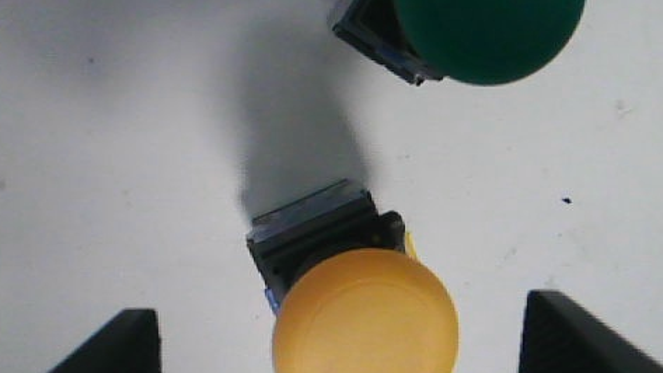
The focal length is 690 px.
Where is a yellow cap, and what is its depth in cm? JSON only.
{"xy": [365, 338], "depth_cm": 14.4}
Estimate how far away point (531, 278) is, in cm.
23.3
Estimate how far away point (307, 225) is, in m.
0.182
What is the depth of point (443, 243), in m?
0.225
